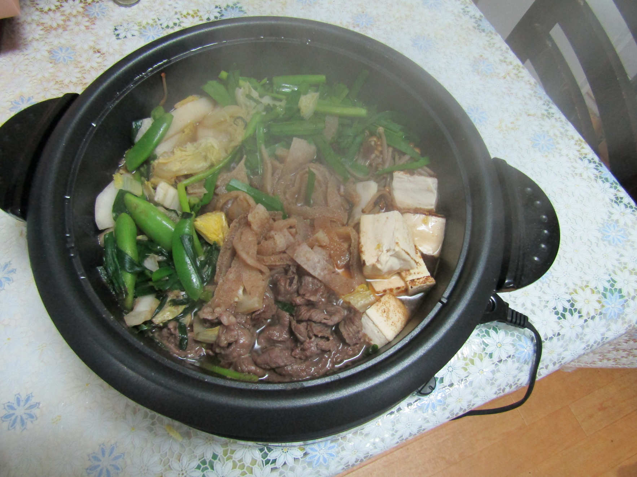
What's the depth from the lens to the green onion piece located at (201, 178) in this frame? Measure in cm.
38.6 centimeters

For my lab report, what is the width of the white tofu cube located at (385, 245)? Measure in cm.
3.9 centimeters

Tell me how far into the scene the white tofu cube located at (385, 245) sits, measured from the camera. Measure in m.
0.342 meters

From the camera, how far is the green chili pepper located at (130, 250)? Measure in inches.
13.5 inches

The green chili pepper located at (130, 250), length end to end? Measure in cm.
6.8 centimeters

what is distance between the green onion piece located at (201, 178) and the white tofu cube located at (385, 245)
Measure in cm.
15.7 centimeters

